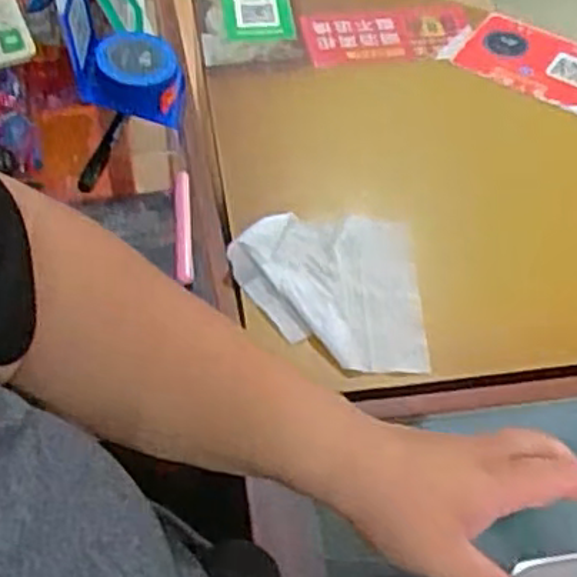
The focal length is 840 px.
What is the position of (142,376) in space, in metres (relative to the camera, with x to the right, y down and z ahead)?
(-0.075, 0.045, 0.427)

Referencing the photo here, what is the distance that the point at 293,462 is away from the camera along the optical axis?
1.426ft

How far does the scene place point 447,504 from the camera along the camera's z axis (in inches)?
16.73

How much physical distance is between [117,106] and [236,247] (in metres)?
0.188

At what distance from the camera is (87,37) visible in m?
0.785

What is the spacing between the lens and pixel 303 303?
0.721 m

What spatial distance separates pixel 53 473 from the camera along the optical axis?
295 mm

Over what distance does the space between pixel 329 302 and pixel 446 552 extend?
12.75 inches

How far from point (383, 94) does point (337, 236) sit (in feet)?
0.780

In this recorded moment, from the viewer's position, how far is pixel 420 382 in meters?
0.686

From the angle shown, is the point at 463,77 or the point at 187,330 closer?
the point at 187,330

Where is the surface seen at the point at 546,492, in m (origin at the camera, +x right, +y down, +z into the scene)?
(0.139, 0.110, 0.455)

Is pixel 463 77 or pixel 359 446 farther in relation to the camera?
pixel 463 77

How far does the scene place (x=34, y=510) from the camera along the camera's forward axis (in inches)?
10.84

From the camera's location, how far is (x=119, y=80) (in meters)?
0.790

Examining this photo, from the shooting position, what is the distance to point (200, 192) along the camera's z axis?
2.749 feet

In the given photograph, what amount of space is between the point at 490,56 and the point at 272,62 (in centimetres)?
24.7

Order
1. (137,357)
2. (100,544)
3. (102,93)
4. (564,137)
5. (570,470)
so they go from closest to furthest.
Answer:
(100,544)
(137,357)
(570,470)
(102,93)
(564,137)

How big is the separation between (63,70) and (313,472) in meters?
0.569

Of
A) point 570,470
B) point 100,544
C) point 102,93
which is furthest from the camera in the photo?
point 102,93

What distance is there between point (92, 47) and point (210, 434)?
47.7cm

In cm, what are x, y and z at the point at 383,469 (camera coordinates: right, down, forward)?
(4.8, 9.2, 42.7)

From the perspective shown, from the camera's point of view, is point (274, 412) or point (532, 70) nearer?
point (274, 412)
